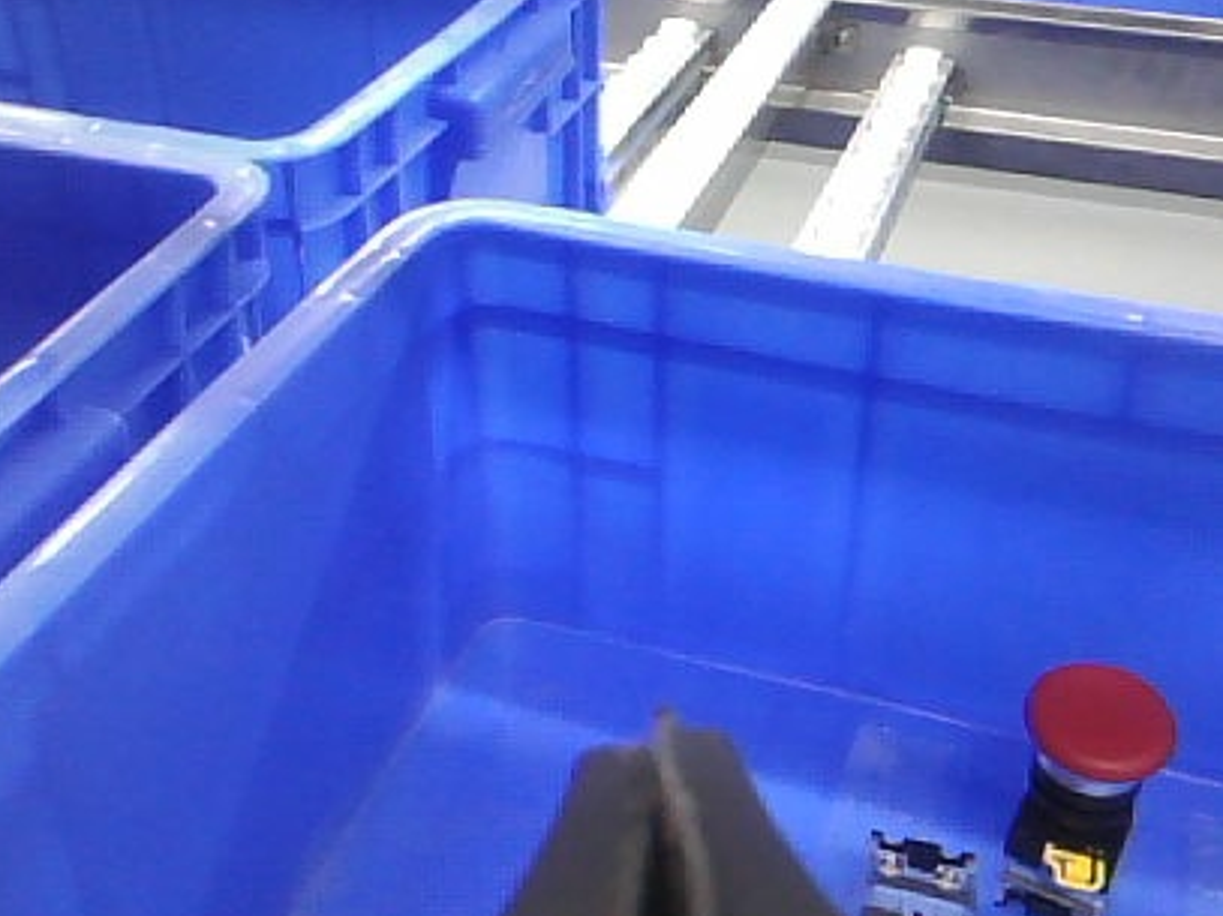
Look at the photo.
Q: is the red-capped button located at (1101, 719) over 50 millimetres wide
Yes or no?
A: no
Q: Guess how far the red-capped button located at (1101, 719) is from the lens. In mm, please.
A: about 376 millimetres
